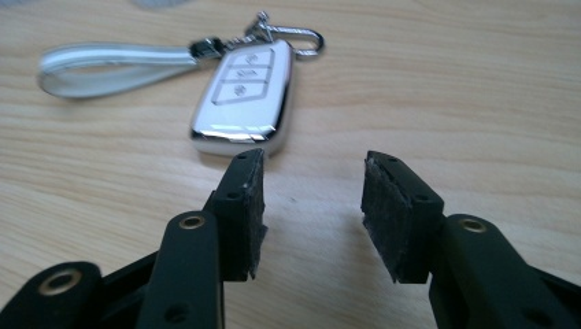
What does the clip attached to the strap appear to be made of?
The clip appears to be made of shiny metal.

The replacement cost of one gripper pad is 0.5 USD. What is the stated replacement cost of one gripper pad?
0.5 USD

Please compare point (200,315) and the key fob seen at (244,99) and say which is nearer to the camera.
point (200,315)

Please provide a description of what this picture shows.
The picture shows the two black jaws of an open gripper in front of a white and silver key fob with a pale strap and a metal clip, lying on a light wood-grained surface.

